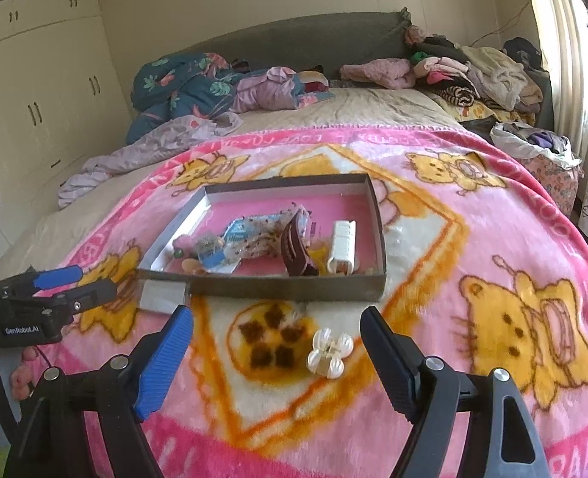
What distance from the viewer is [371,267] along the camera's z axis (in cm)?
29.4

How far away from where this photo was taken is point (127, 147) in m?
0.983

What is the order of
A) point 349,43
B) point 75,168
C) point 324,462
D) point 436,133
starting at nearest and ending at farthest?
point 324,462, point 436,133, point 349,43, point 75,168

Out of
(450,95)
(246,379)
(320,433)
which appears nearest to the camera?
(320,433)

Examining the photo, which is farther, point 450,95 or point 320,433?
point 450,95

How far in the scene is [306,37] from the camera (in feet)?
5.045

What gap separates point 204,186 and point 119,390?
451mm

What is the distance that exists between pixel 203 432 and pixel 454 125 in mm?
1013

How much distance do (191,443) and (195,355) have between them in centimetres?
9.4

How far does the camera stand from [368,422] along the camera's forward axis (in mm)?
167

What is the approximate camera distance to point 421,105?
0.912m

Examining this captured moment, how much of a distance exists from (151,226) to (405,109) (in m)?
1.018

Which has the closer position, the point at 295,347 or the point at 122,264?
the point at 295,347

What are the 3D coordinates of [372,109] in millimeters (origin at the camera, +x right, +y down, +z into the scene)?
(326, -527, 940)

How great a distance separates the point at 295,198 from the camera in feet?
1.441

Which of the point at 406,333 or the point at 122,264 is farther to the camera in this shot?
the point at 122,264

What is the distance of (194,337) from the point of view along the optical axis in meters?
0.251

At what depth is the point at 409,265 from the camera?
283 mm

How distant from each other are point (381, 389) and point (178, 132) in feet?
3.641

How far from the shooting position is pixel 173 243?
0.338 meters

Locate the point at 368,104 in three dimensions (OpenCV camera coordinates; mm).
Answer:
(345, -610, 1037)

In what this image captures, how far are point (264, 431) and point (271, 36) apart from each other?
2.242m

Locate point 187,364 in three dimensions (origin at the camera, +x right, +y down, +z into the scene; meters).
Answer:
(-0.107, 0.128, 0.228)
